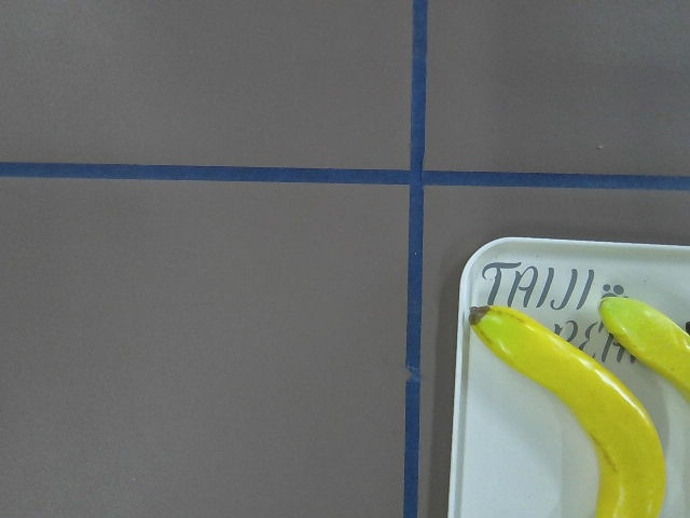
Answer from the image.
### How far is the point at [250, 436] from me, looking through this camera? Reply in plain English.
Measured from the camera, the point at [250, 436] is 348 millimeters away.

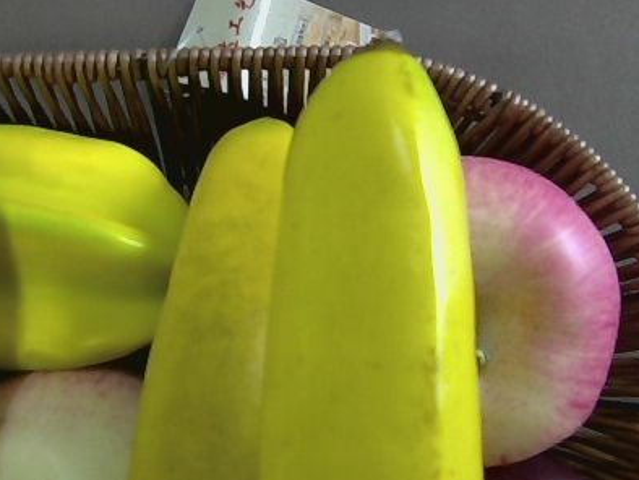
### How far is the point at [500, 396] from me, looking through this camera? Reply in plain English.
Measured from the camera, the point at [500, 396] is 181 millimeters away.

